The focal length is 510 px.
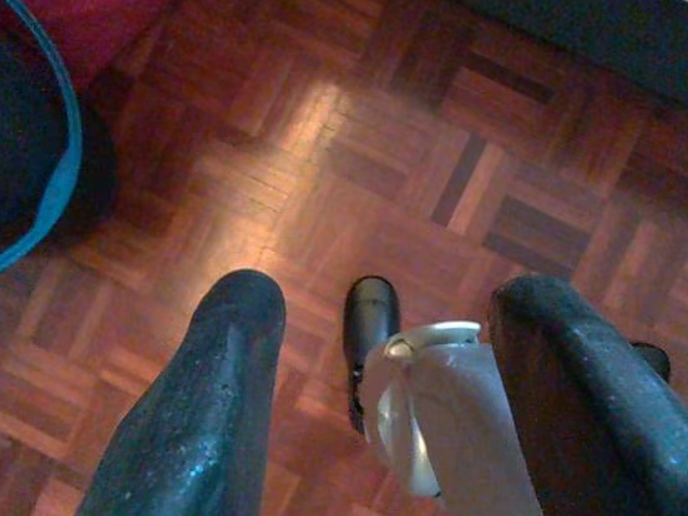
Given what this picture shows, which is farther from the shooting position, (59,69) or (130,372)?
(130,372)

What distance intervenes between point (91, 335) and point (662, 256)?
0.764 meters

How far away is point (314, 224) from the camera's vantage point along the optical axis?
0.669m

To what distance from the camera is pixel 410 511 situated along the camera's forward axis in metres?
0.663

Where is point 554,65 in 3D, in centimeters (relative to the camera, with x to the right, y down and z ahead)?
(27.3, -25.0, 66.2)

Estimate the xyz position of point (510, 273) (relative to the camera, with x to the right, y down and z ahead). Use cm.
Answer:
(22.0, 2.1, 67.3)

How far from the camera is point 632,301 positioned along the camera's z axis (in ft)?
2.197

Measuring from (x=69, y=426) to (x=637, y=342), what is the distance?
2.526 feet

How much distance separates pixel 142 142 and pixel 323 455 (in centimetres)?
47.3

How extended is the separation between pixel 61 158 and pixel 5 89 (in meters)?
0.105

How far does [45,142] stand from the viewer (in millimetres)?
464

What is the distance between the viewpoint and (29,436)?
682 millimetres

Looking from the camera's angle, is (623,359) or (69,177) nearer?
(623,359)

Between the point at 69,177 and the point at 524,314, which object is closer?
the point at 524,314

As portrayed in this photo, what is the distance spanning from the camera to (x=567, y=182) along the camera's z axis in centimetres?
66.8

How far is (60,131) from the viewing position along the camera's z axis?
1.591ft

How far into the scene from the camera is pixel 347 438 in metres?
0.664
